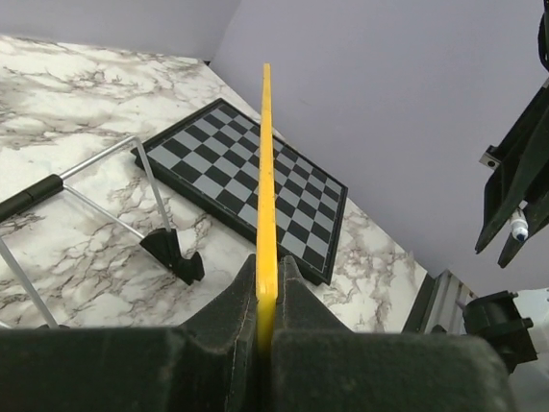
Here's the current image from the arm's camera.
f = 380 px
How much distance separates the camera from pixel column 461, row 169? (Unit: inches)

28.2 inches

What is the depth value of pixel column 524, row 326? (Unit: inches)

16.7 inches

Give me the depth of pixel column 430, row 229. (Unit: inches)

30.6 inches

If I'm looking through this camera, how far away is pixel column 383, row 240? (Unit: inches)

29.3 inches

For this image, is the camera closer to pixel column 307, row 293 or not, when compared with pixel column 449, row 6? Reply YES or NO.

YES

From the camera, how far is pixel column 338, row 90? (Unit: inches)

31.8 inches

